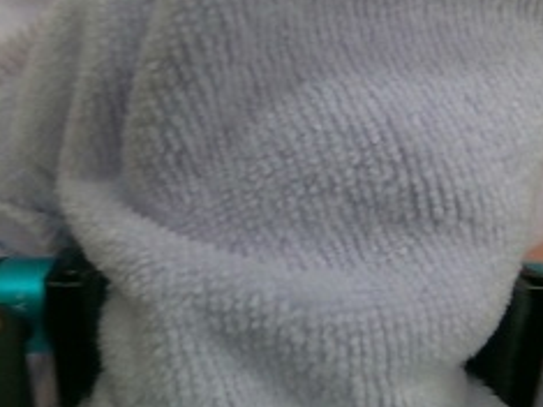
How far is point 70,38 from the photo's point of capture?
7.1 centimetres

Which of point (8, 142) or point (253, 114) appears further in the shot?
point (8, 142)

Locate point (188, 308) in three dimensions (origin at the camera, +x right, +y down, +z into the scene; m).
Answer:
(-0.010, 0.013, 0.061)

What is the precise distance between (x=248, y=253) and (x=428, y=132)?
2.7 cm

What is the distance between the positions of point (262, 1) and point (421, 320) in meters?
0.043

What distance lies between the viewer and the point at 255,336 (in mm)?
61

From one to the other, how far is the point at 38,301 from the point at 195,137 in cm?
3.9

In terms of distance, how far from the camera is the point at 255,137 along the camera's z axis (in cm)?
6.4

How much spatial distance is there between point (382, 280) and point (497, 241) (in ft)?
0.055

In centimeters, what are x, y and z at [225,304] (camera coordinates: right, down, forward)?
(-0.6, 1.2, 6.1)

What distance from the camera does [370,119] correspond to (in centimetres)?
6.1

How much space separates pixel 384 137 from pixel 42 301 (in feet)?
0.189

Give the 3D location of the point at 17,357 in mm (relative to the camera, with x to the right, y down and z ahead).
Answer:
(-32, 19, 60)

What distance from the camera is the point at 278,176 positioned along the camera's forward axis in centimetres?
6.3

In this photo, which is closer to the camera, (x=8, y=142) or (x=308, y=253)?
(x=308, y=253)

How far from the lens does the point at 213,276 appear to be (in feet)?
0.202

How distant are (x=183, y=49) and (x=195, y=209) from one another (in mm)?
20

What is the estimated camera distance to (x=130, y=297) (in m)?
0.064

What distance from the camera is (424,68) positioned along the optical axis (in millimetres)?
65

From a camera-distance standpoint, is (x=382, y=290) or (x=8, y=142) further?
(x=8, y=142)

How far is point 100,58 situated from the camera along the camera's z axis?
0.066 meters
